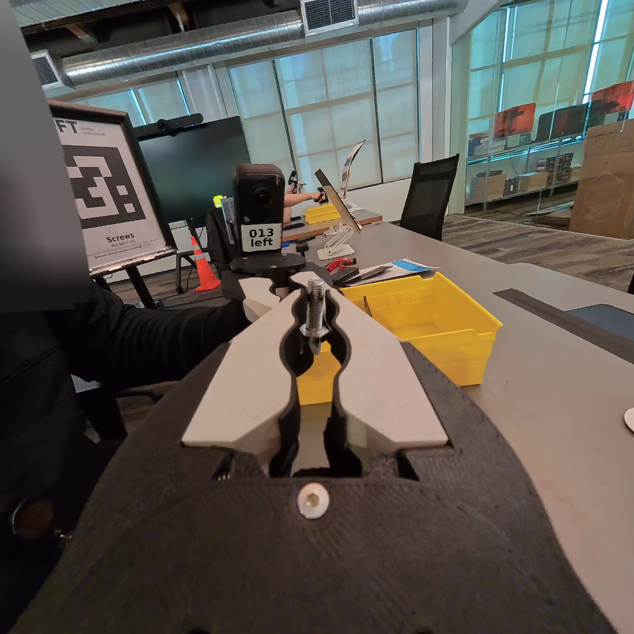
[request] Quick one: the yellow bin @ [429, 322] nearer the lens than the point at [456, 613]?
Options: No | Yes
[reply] No
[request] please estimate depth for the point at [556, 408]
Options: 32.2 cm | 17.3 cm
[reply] 32.2 cm
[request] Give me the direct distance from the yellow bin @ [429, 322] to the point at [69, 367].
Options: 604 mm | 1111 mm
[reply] 604 mm
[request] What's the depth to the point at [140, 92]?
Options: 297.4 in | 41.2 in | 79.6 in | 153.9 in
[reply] 153.9 in
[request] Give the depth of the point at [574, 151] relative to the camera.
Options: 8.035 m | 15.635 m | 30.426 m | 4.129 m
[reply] 4.129 m
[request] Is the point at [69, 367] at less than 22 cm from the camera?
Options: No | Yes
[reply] No
